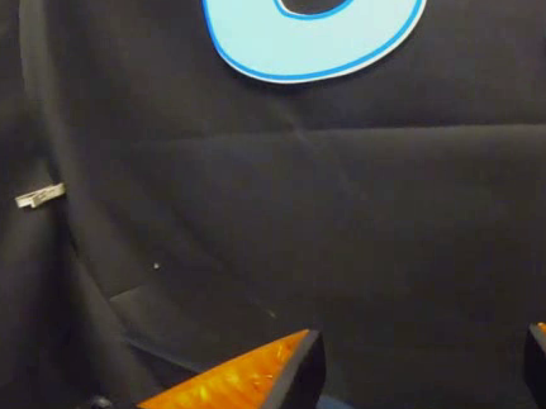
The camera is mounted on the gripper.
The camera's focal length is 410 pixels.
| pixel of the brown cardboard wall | Brown cardboard wall not found |
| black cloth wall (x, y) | column 465, row 200 |
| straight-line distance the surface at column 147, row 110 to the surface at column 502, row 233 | 552 mm |
